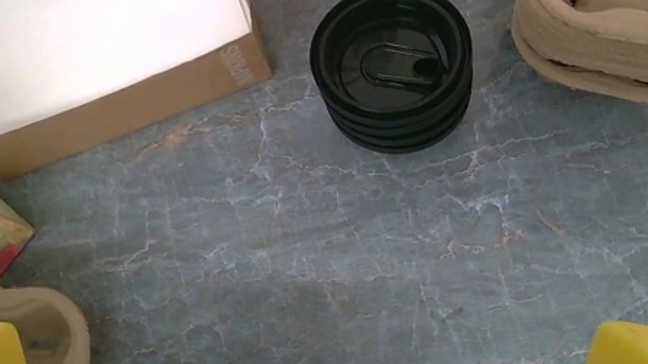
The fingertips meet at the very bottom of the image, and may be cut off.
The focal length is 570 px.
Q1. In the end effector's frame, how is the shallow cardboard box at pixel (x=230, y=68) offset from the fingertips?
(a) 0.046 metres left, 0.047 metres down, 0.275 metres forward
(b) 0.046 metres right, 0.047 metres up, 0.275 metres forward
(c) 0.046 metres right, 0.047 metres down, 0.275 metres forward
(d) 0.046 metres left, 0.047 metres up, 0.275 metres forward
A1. a

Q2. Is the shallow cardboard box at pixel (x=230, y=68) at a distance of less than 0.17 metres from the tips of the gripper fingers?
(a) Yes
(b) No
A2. b

